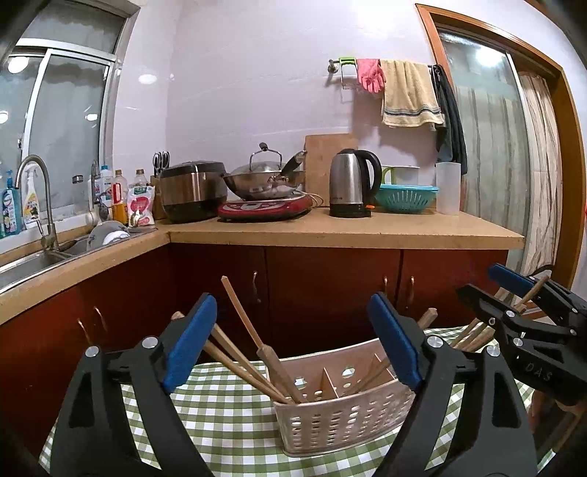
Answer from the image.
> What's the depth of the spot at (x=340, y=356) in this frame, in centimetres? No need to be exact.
21 centimetres
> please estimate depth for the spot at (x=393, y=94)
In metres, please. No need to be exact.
0.81 metres
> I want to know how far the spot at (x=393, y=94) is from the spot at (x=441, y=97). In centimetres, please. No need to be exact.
25 centimetres
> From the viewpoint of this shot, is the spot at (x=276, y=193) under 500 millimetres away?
no
